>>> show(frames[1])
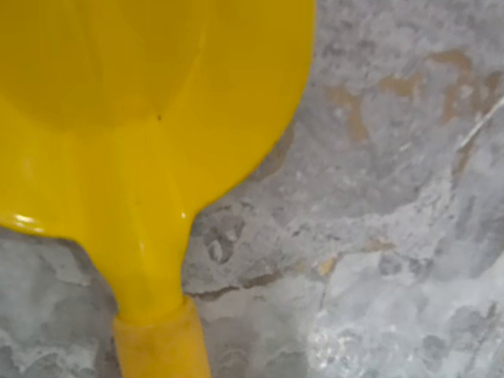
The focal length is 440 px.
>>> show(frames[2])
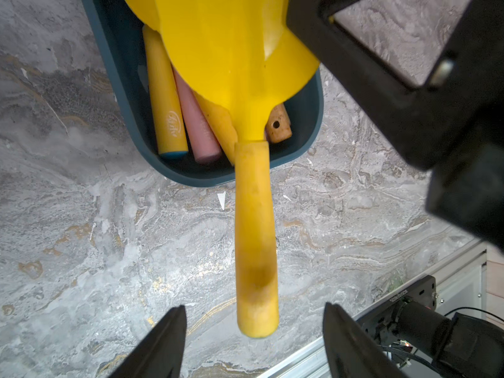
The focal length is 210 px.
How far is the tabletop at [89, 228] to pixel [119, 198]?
0.034 metres.
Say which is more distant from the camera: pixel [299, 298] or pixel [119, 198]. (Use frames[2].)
Pixel [299, 298].
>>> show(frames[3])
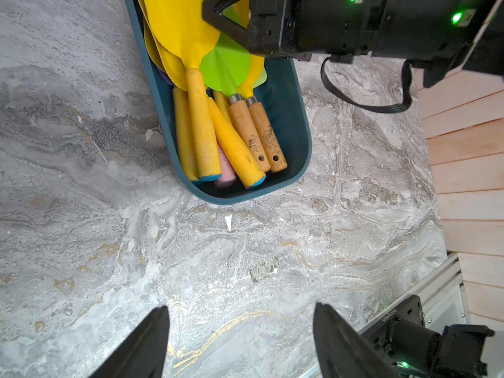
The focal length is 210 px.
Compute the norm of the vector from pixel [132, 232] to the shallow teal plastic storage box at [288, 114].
0.211 metres.
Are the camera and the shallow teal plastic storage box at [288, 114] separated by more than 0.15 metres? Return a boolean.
True
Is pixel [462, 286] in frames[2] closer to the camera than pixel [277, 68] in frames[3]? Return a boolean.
False
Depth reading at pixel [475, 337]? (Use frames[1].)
0.112 metres.
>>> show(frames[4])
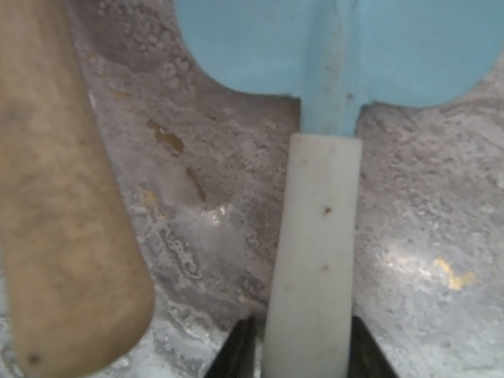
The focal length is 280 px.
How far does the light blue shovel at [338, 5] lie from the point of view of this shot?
0.059 metres.
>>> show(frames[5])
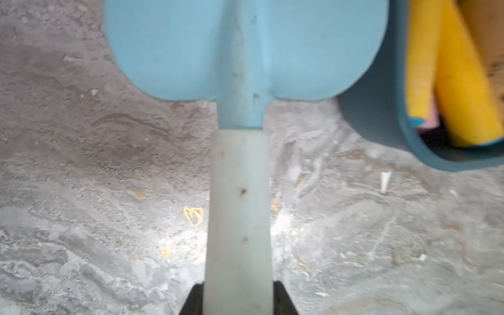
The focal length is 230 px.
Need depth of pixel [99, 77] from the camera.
0.137 metres.
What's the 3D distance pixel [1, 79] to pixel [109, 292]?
0.144 metres.
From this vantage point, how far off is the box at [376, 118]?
0.146 metres.
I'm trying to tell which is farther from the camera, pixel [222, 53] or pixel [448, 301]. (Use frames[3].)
Pixel [448, 301].
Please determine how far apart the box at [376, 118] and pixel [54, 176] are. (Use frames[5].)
0.204 metres.
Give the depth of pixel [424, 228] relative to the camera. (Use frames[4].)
0.076 metres.
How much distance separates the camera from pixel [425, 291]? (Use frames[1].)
0.105 metres.
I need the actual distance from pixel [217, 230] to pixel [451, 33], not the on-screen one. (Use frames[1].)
0.057 metres.
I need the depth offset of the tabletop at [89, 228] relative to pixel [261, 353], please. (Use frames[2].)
-0.078 metres.
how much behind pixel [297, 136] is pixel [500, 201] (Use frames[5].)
0.073 metres.
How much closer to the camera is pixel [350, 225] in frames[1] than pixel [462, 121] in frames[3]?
0.418 metres.
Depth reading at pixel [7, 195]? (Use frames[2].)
0.165 metres.
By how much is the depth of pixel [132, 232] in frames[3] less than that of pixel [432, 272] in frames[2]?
0.195 metres.
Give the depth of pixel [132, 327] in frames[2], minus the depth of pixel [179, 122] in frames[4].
0.126 metres.
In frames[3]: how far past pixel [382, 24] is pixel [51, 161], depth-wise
0.046 metres.
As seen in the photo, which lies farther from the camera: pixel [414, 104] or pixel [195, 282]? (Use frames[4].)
Pixel [195, 282].
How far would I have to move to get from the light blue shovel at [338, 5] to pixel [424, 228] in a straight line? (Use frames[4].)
0.062 metres.
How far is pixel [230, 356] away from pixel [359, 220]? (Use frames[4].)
0.049 metres.
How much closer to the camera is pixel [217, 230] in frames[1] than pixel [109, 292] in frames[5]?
0.068 metres.
